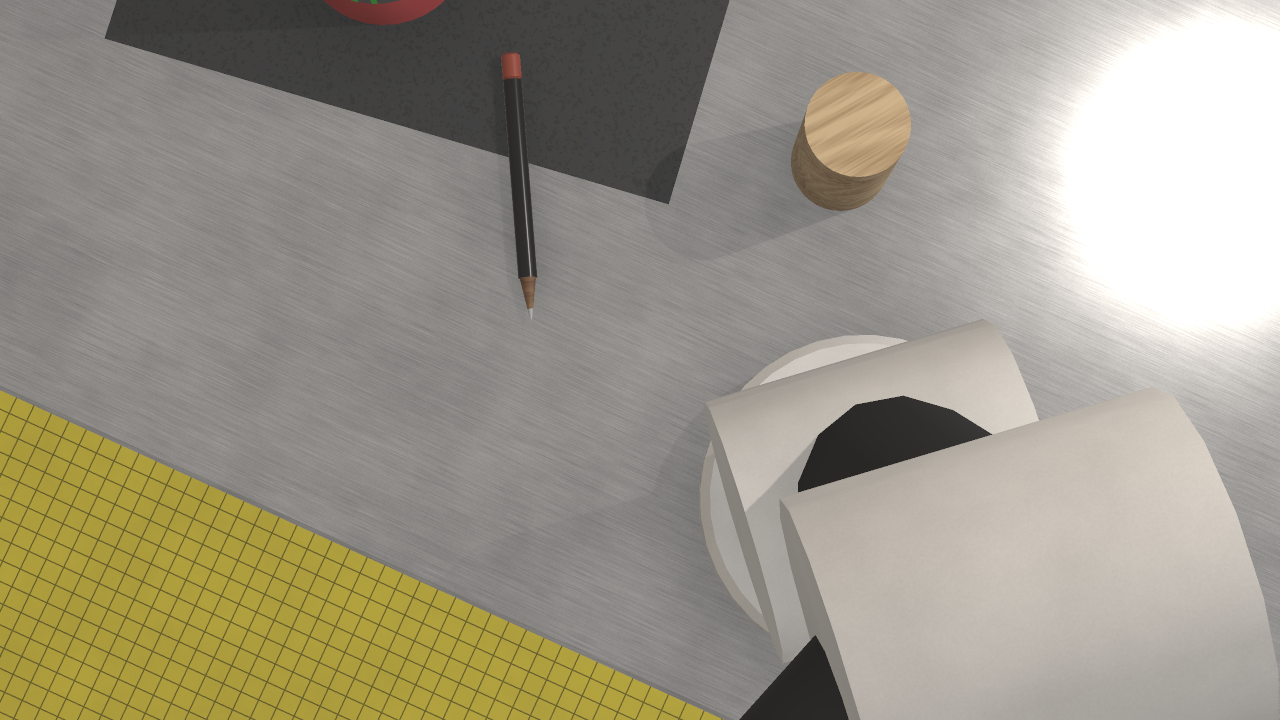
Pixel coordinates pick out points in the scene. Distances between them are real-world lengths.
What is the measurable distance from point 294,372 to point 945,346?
299 millimetres

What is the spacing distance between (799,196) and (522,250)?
124mm

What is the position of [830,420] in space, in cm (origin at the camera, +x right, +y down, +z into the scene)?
(7.1, 2.3, 96.7)

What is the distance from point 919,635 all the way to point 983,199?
0.461 m

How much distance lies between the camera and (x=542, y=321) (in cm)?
112.4

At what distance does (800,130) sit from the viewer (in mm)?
1071

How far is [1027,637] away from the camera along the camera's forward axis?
699mm

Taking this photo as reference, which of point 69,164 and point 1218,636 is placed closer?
point 1218,636

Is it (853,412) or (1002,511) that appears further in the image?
(853,412)

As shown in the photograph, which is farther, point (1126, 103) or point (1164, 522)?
point (1126, 103)

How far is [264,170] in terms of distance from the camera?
1.130 meters

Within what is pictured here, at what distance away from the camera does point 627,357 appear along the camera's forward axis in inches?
44.21

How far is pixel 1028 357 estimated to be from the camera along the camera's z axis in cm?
112.4

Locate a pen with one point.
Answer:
(519, 176)

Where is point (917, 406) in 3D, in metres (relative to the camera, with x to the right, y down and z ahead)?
(0.100, 0.017, 0.933)

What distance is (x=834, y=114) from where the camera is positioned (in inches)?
41.09

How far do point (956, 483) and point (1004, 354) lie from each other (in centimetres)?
25.6

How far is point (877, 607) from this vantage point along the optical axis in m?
0.701
